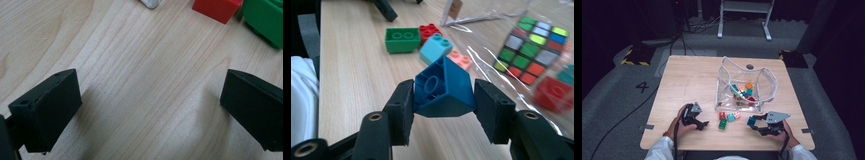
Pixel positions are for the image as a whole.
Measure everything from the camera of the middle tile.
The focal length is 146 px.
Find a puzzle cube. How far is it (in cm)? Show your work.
Location: (532, 50)
Edges: (517, 78), (545, 23)
Size in pixels = sqrt((545 - 517)^2 + (78 - 23)^2) = 62 px
Physical size: about 7.5 cm
Distance = focal length * physical size / size in pixels = 146 * 7.5 / 62 = 17.7 cm
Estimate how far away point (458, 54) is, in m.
0.187
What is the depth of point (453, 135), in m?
0.145
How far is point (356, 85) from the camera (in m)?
0.174
